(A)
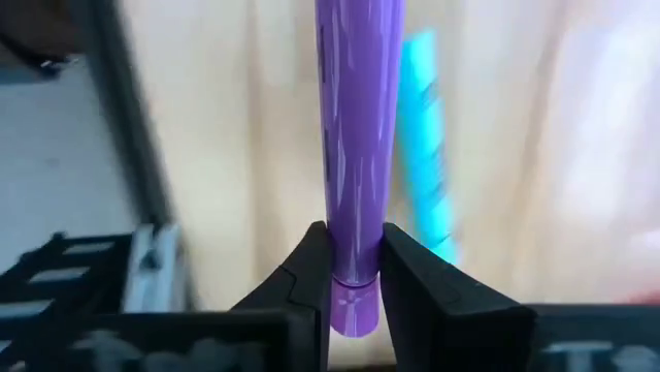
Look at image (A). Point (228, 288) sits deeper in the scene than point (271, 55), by 0.04 metres.
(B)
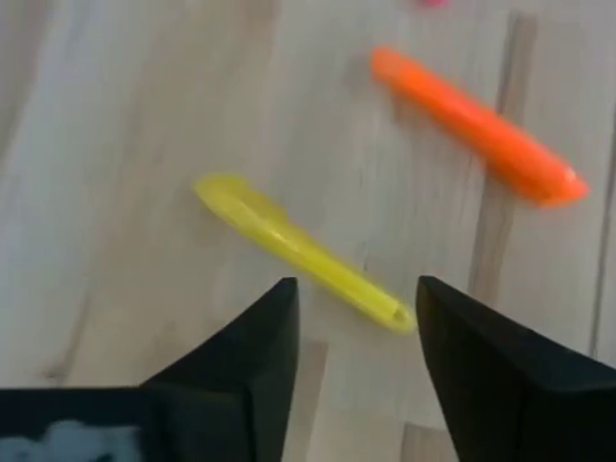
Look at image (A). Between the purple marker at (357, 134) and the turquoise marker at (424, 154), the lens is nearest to the purple marker.
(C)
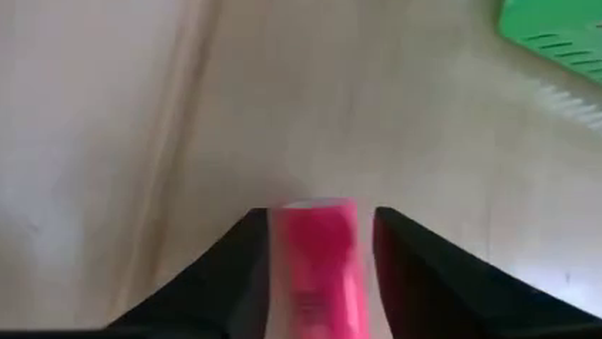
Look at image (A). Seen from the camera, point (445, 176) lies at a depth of 0.16 metres.
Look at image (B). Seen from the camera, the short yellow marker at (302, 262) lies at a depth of 0.14 metres.
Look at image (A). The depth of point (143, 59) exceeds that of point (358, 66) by 0.07 metres.
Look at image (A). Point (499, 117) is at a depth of 0.15 metres.
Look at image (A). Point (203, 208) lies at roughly 0.16 metres from the camera.
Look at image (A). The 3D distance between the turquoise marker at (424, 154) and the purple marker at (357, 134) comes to 0.07 metres.
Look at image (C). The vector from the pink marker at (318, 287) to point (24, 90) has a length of 0.08 metres.
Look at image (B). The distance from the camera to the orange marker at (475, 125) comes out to 0.14 metres.
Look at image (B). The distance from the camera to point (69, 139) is 0.16 metres.
